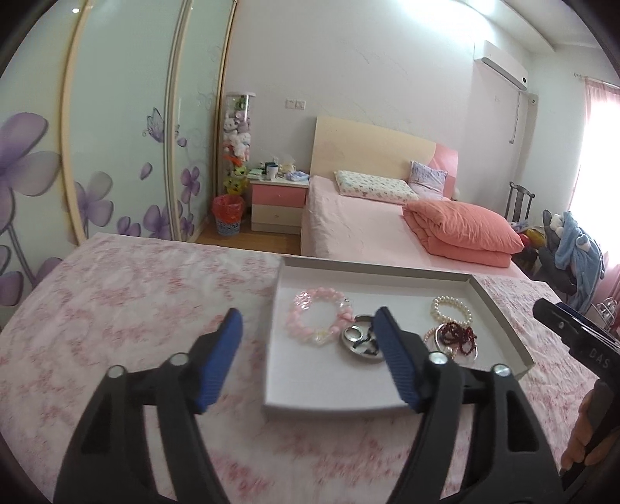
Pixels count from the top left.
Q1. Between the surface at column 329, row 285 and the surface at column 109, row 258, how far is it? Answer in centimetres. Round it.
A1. 38 centimetres.

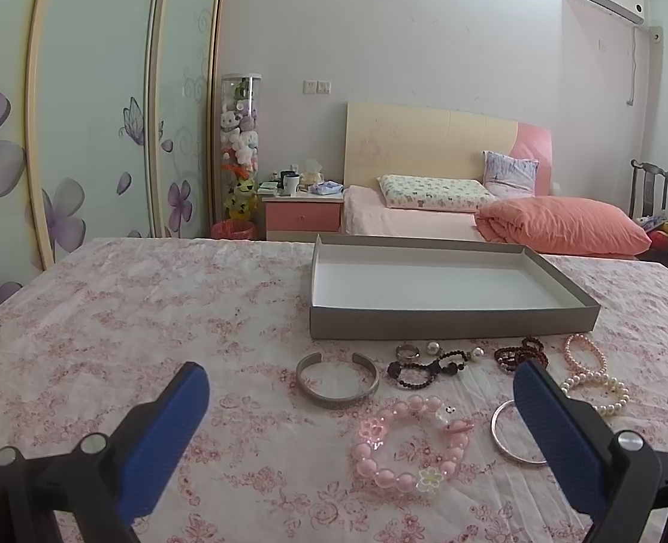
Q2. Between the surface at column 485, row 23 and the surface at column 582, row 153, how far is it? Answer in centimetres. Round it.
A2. 126 centimetres.

